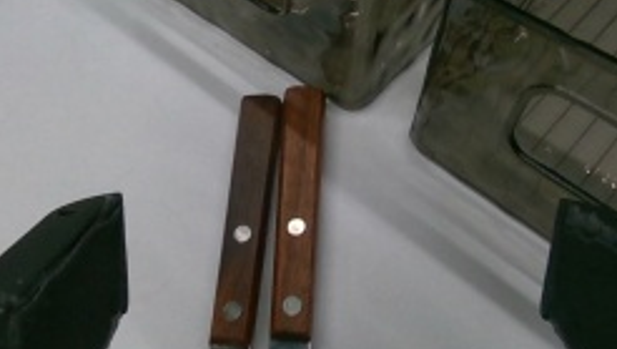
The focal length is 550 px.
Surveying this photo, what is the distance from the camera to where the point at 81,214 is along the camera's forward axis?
8.2 cm

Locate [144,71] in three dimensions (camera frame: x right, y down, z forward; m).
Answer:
(-0.071, -0.044, 0.233)

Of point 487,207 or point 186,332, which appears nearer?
point 186,332

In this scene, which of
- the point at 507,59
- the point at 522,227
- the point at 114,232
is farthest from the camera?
the point at 522,227

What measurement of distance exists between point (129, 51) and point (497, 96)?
0.523ft

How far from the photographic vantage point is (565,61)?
0.452 ft

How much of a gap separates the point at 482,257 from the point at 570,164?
51 millimetres

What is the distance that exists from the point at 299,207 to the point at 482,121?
0.065m

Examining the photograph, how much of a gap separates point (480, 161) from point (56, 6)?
207 mm

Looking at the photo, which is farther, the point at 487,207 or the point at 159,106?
the point at 159,106

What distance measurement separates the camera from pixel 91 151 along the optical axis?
0.211m

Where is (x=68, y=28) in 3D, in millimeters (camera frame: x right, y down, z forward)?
(-112, -68, 249)

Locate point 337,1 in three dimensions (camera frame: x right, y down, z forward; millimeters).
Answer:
(9, -56, 179)

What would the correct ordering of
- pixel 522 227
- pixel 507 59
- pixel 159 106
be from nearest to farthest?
pixel 507 59
pixel 522 227
pixel 159 106

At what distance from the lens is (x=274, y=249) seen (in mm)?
180

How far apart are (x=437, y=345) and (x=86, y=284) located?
0.125m

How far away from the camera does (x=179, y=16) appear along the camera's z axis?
0.251 m

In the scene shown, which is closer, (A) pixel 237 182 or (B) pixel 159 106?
(A) pixel 237 182

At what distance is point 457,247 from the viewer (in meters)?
0.189

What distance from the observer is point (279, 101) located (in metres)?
0.211

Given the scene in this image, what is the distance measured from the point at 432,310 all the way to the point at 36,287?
0.138m

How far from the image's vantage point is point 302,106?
208 mm

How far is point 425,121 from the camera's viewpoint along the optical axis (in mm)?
193
